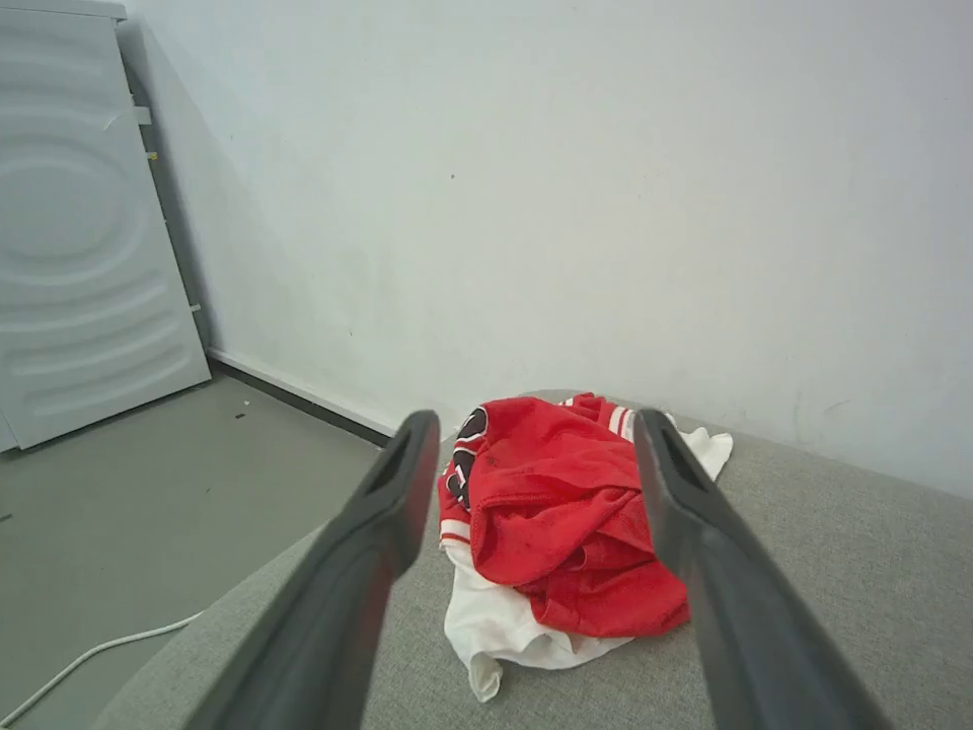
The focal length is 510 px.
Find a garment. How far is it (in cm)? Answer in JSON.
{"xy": [556, 516], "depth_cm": 29.3}
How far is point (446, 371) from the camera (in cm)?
94.4
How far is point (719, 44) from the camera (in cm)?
50.3
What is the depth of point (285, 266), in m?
1.13
